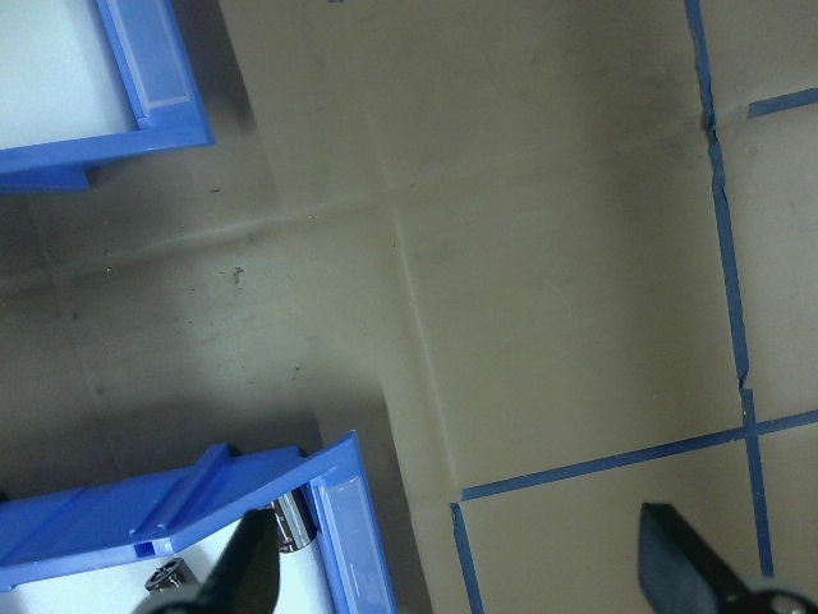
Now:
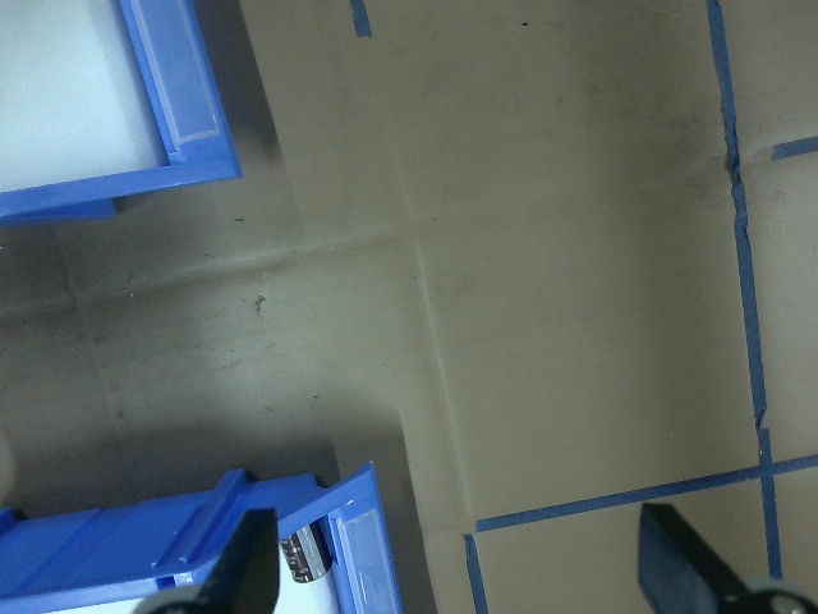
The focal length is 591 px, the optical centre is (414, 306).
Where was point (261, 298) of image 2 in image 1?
[239, 270]
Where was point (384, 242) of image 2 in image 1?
[361, 210]
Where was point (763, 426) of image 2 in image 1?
[746, 387]
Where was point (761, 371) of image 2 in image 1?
[742, 332]
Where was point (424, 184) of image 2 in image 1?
[400, 150]
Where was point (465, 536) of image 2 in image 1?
[452, 506]
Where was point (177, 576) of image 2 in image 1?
[155, 542]
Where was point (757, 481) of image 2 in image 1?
[741, 442]
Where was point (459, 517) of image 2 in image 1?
[445, 486]
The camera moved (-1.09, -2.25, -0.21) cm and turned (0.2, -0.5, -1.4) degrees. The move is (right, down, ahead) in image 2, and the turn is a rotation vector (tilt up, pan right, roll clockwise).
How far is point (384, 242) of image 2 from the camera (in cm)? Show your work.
Same point in image 1: (361, 210)
Lens distortion: small
With the camera's turn undone = (361, 210) rotated by (-0.2, 0.5, 1.4) degrees = (369, 211)
Shift in y = 211 - 242 = -31 px
Pixels from centre = 211 - 306 = -95 px
Depth = (focal length × move down - pixels from centre × move ahead) / shift = (591 × (-2.25) - (-95) × (-0.21)) / (-31) = (-1329.75 - 19.95) / (-31) = -1349.7 / (-31) = 43.5 cm
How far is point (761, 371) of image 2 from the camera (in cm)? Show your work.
Same point in image 1: (742, 332)
Lens distortion: small
With the camera's turn undone = (742, 332) rotated by (-0.2, 0.5, 1.4) degrees = (748, 342)
Shift in y = 342 - 371 = -29 px
Pixels from centre = 342 - 306 = 36 px
Depth = (focal length × move down - pixels from centre × move ahead) / shift = (591 × (-2.25) - 36 × (-0.21)) / (-29) = (-1329.75 - (-7.56)) / (-29) = -1322.19 / (-29) = 45.6 cm
